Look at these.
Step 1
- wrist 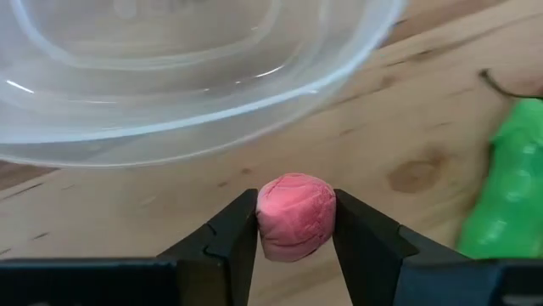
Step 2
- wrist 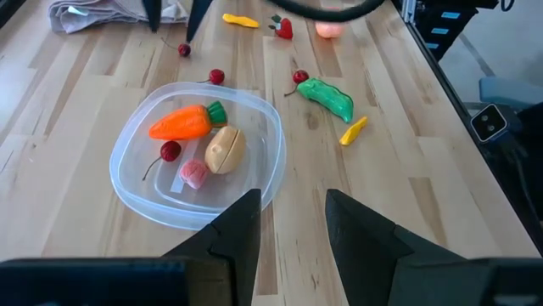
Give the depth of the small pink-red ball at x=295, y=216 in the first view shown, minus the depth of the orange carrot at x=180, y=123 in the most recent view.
-22.2 centimeters
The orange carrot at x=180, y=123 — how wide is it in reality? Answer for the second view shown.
3.6 centimeters
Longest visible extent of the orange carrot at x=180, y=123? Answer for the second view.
8.7 centimeters
